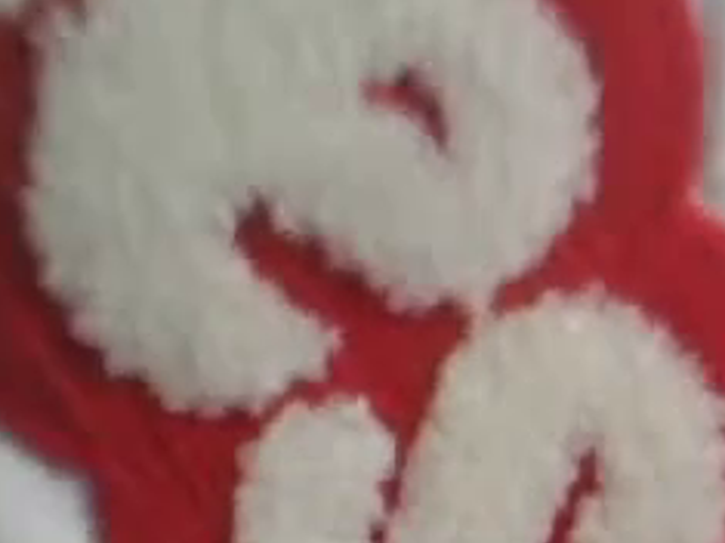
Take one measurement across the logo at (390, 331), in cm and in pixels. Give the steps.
True size ≈ 7.3 cm
Edges: (96, 504), (700, 151)
Size in pixels = √((700 - 96)² + (504 - 151)²) = 700 px
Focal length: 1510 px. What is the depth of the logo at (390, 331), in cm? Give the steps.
Distance = focal length × true size / size in pixels = 1510 × 7.3 / 700 = 15.7 cm
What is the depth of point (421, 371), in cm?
15.9
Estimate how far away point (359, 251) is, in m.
0.16
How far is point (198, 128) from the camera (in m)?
0.15
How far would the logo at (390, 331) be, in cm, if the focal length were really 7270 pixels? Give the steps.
Distance = focal length × true size / size in pixels = 7270 × 7.3 / 700 = 75.8 cm
